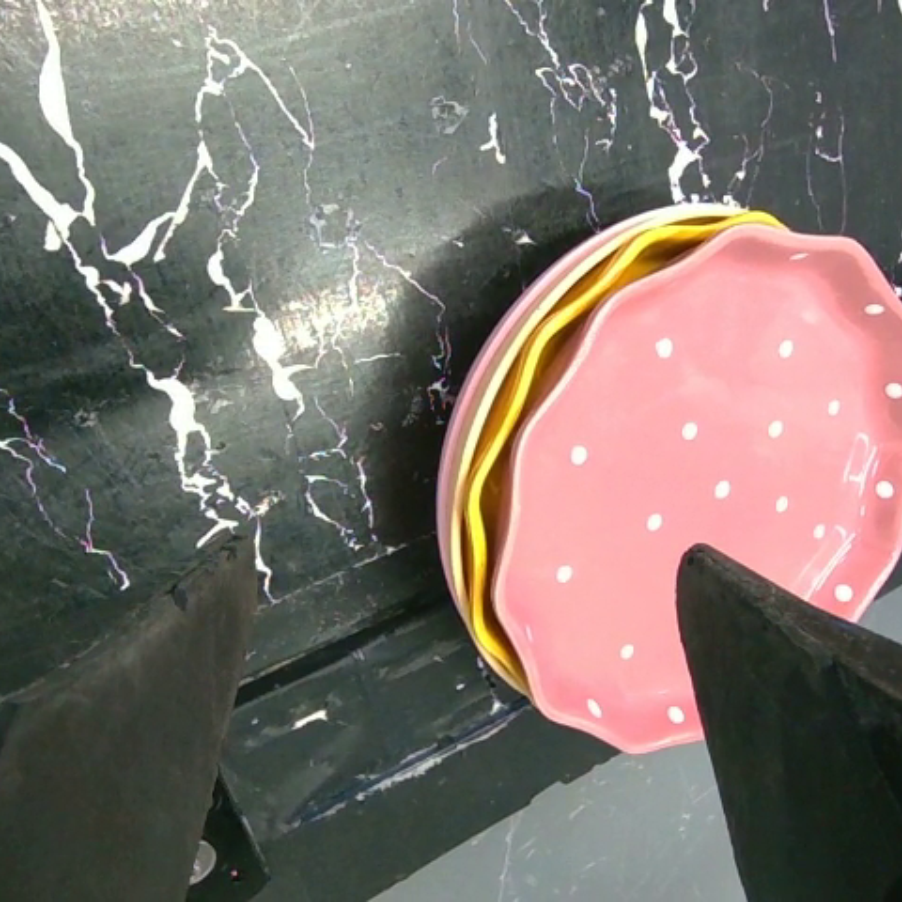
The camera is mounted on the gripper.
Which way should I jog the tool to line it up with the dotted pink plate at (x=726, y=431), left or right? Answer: right
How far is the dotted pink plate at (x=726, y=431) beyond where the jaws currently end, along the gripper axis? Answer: 0.114 meters
